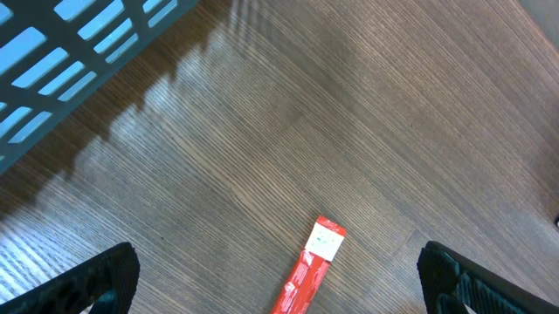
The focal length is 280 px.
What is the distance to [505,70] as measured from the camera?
32.0 centimetres

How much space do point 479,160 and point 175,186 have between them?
0.32 m

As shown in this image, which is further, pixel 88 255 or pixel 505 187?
pixel 505 187

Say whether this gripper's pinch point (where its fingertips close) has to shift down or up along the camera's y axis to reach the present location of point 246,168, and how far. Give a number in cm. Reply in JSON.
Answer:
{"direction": "up", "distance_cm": 2.4}

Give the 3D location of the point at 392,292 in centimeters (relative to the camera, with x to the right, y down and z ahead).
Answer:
(11.1, 13.3, 27.7)

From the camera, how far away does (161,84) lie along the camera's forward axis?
0.24 m

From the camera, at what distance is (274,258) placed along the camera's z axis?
253 mm

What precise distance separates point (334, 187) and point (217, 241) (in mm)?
116

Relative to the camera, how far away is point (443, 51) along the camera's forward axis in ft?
0.99

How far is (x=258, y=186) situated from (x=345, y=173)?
0.08 meters

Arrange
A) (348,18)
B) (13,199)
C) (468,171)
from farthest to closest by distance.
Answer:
(468,171) > (348,18) > (13,199)

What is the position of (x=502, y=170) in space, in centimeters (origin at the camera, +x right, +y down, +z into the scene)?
(24.9, 1.4, 31.3)

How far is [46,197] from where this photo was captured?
217 mm

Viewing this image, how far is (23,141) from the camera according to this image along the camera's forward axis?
0.19 m

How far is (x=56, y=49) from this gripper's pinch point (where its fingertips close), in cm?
14.2

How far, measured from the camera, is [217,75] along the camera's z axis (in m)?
0.25

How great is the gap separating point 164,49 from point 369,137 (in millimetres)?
204

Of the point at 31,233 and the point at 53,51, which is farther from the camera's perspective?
the point at 31,233

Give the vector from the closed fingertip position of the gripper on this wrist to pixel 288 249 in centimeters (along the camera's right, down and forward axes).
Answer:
(0.9, 4.9, 16.1)

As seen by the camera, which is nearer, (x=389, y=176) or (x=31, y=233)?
(x=31, y=233)

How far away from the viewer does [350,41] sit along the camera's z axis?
0.28 m

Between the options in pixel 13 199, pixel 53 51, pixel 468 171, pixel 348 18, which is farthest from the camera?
pixel 468 171

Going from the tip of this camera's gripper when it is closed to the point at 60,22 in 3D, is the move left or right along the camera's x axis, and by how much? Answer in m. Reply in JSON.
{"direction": "left", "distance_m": 0.095}

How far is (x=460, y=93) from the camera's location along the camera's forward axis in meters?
0.30

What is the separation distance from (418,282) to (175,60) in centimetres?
31.4

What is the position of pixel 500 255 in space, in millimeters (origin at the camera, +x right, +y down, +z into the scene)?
(242, 108, 307)

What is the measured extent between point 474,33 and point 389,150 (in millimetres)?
173
